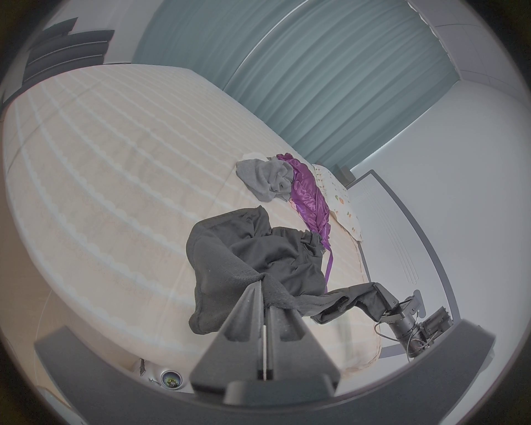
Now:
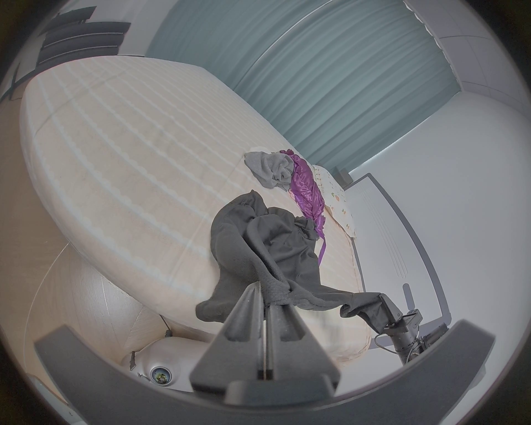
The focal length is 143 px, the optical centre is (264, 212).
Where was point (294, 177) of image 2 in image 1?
[295, 185]
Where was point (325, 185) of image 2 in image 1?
[328, 186]
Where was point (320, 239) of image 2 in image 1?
[326, 251]
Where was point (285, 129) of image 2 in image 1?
[281, 128]
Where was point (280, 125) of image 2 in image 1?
[275, 124]
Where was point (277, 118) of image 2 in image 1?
[272, 117]
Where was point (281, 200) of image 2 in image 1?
[281, 213]
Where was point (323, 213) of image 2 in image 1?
[329, 221]
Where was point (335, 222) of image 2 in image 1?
[340, 226]
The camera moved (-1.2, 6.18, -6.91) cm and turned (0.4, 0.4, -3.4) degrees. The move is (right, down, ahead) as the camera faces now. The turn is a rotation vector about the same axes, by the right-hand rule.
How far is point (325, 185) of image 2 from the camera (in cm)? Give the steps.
Same point in image 1: (328, 186)
Lens distortion: small
With the camera's turn undone = (328, 186) rotated by (-0.4, -0.4, 3.4) degrees = (328, 191)
Parallax in y = 191 - 185 = 6 px, too small to triangulate
Depth ~ 106.6 cm
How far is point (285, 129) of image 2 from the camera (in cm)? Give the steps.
Same point in image 1: (281, 128)
Lens distortion: too large to triangulate
Depth ~ 151.6 cm
